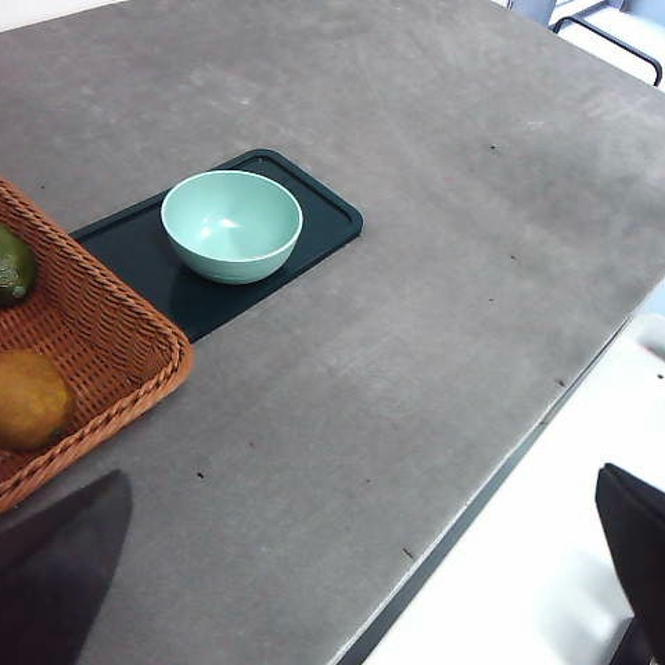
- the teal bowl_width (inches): 4.6
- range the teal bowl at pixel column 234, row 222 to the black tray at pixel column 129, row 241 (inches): 3.8
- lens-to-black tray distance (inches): 23.0
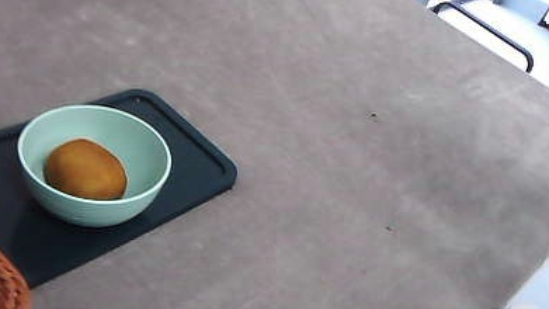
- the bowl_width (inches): 4.7
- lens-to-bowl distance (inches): 22.4
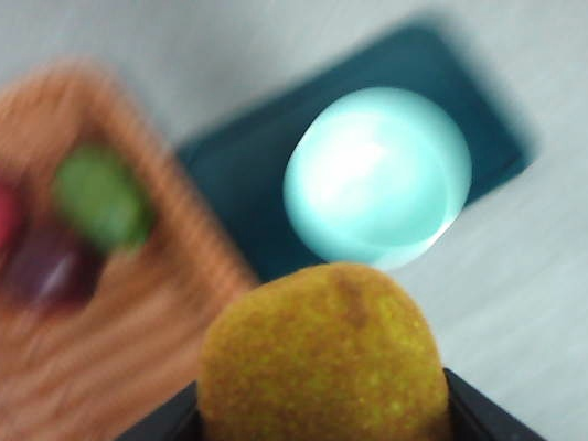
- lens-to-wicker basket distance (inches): 14.7
